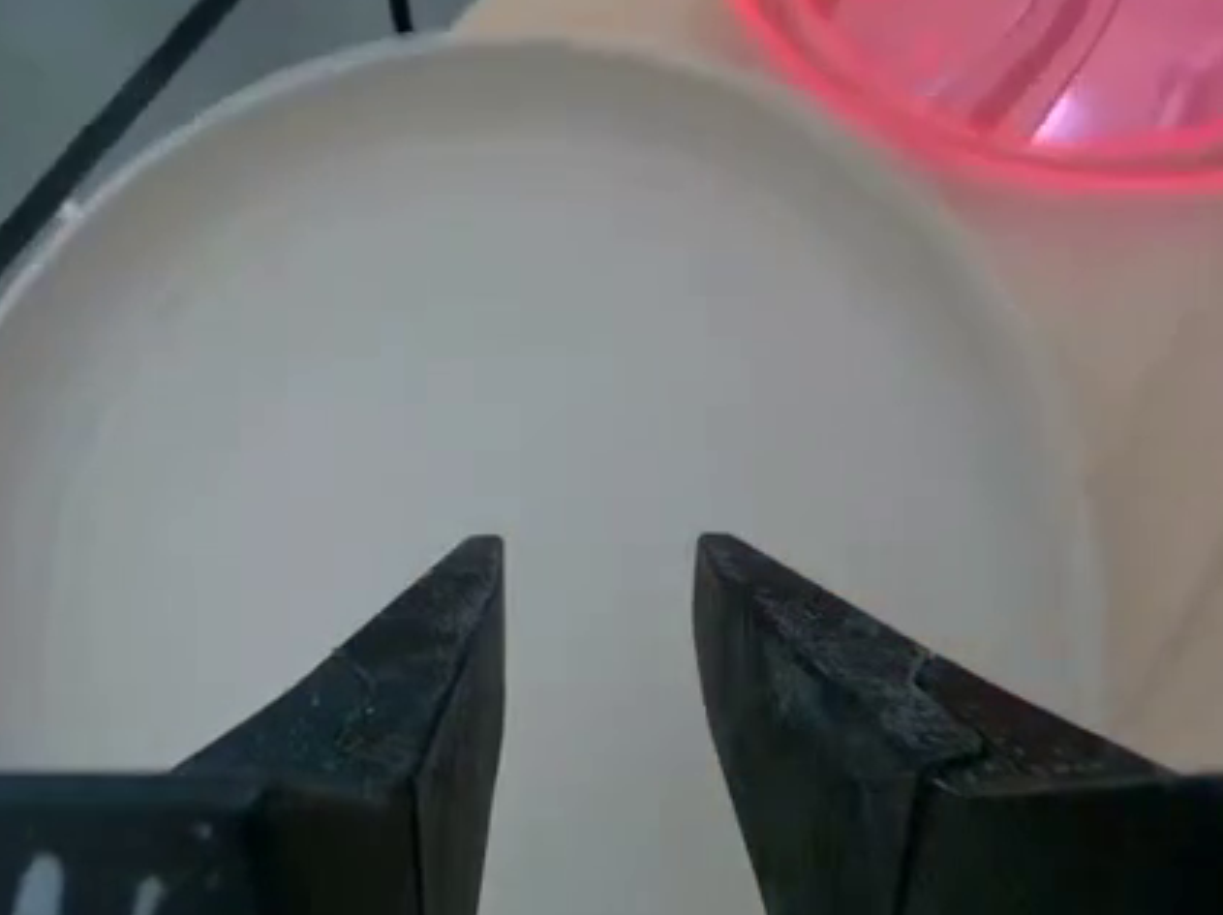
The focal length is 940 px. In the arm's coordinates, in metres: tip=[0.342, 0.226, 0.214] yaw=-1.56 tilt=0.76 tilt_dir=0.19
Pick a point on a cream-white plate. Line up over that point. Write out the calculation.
Cream-white plate: at (463, 329)
Spot straight below the gripper: (650, 669)
Offset right in the image ≈ -0.035 m
Offset up in the image ≈ 0.070 m
Image right, in the arm's axes = (cos(yaw), sin(yaw)) = (cos(-1.56), sin(-1.56)) = (0.011, -1.000)
Image up, in the arm's axes = (-sin(yaw), cos(yaw)) = (1.000, 0.011)
Move = offset right × image right + offset up × image up = -0.035 × (0.011, -1.000) + 0.070 × (1.000, 0.011) = (0.070, 0.036) m
New position = tip + move = (0.342, 0.226) + (0.070, 0.036) = (0.412, 0.262) m
Distance to move = √(0.070² + 0.036²) = 0.079 m
Already lined up (within 0.02 m)? 0.079 ≥ 0.02, so no
